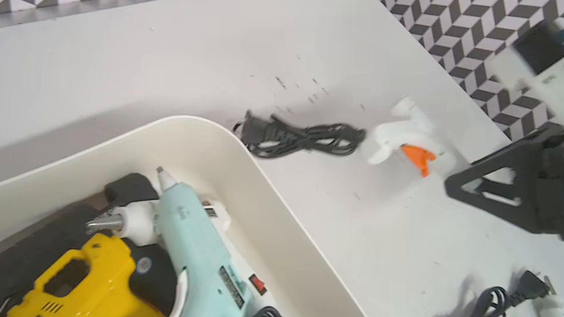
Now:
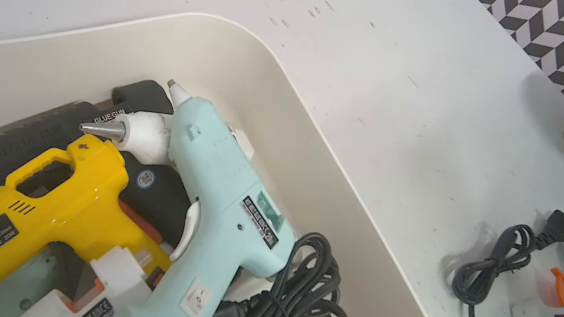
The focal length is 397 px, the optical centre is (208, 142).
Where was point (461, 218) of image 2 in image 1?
[445, 280]
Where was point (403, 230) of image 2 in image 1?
[396, 294]
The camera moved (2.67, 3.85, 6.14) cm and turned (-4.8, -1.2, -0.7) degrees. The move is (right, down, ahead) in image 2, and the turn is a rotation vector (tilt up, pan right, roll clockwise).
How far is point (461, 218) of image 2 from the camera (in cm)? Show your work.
Match in image 1: (445, 280)
Lens distortion: small, but non-square pixels can throw off triangulation
Estimated depth ≈ 35.5 cm
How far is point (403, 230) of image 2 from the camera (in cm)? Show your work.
Match in image 1: (396, 294)
Lens distortion: small, but non-square pixels can throw off triangulation
Estimated depth ≈ 32.9 cm
